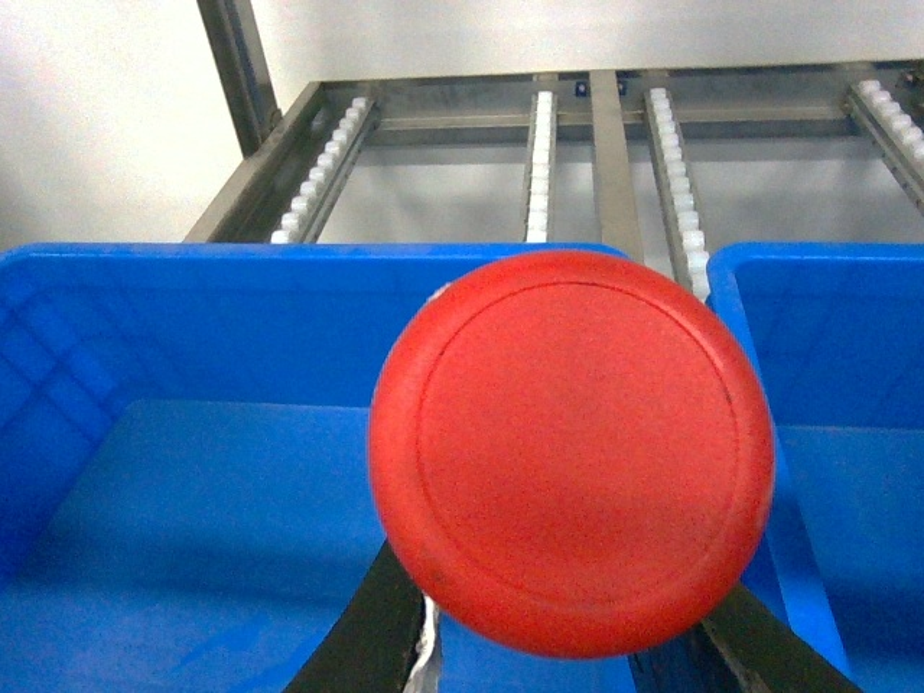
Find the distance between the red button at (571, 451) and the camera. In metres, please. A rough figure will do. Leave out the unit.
0.06
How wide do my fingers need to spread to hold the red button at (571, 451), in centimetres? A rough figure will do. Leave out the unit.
4
